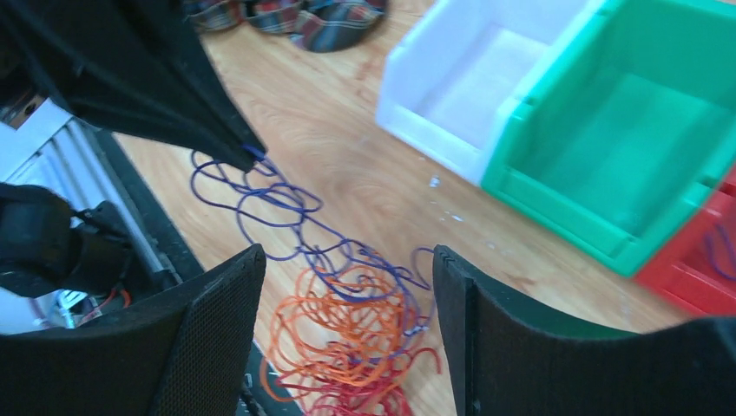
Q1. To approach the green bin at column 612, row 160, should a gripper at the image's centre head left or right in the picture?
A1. right

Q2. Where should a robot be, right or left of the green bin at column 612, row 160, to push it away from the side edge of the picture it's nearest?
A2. right

